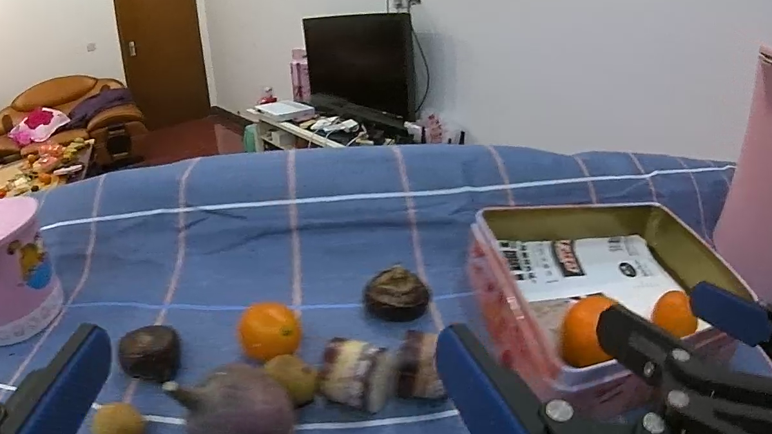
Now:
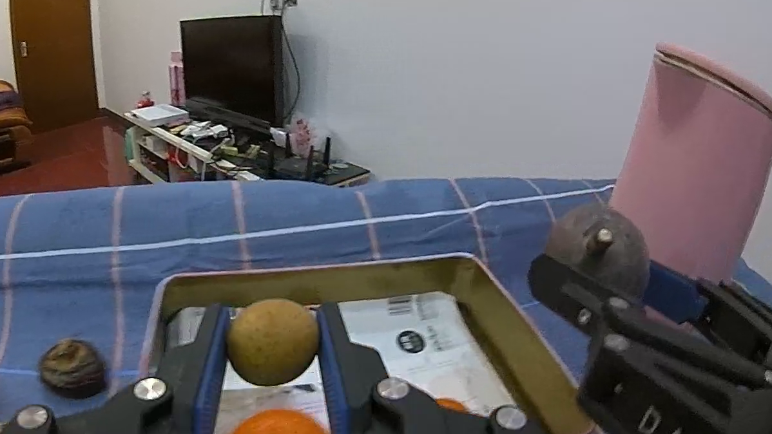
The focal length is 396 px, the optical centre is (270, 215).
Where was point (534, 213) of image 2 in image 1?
[685, 182]
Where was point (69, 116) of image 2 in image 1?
[180, 114]
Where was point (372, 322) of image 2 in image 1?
[601, 255]
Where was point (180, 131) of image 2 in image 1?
[310, 126]
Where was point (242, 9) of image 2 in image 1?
[366, 7]
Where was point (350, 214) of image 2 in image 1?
[574, 173]
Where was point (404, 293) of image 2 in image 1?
[616, 235]
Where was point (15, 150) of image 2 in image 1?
[130, 144]
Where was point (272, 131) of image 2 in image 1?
[406, 126]
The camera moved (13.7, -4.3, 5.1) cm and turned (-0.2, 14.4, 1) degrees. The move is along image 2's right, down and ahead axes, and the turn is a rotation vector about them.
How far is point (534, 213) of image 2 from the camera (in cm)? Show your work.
In image 1: (685, 182)
Lens distortion: too large to triangulate
Estimated depth ≈ 28.9 cm
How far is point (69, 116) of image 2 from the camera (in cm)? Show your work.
In image 1: (180, 114)
Lens distortion: too large to triangulate
Estimated depth ≈ 384.2 cm
